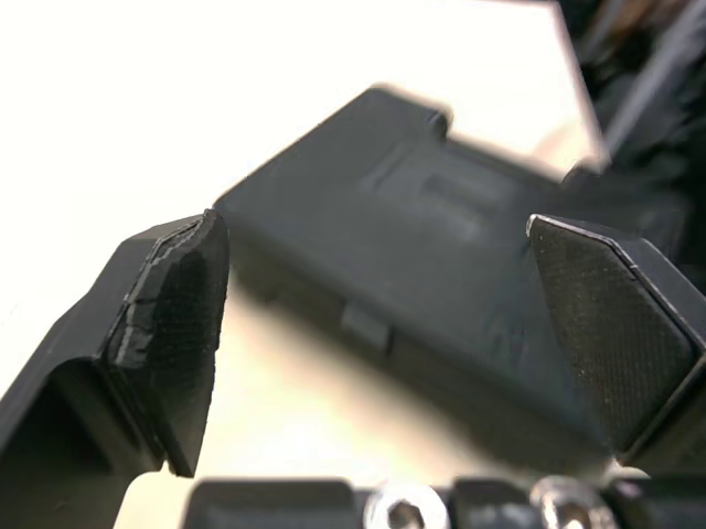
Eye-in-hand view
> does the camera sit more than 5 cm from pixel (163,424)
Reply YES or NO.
YES.
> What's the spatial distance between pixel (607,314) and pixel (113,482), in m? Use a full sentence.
The distance of pixel (607,314) from pixel (113,482) is about 0.080 m.
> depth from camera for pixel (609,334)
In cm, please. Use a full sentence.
Pixel (609,334) is at a depth of 7.1 cm.
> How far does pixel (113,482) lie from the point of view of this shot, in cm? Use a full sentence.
Pixel (113,482) has a depth from the camera of 6.2 cm.
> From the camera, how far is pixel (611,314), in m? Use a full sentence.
From the lens, pixel (611,314) is about 0.070 m away.
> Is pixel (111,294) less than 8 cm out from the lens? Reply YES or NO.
YES.
